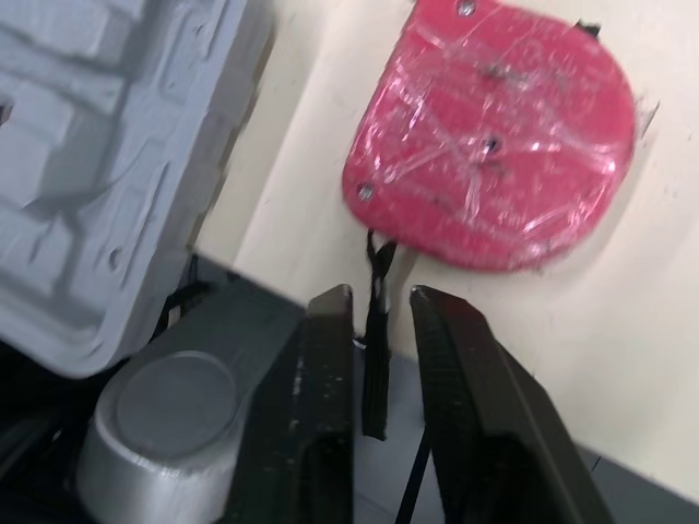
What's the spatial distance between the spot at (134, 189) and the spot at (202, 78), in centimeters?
4.1cm.
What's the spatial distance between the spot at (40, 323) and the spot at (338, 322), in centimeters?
8.6cm.
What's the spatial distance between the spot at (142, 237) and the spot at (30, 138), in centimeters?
5.0cm.
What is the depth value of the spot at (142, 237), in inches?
4.1in.
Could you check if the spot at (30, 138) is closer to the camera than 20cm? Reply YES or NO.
YES.
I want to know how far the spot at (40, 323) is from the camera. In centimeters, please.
11.2cm.
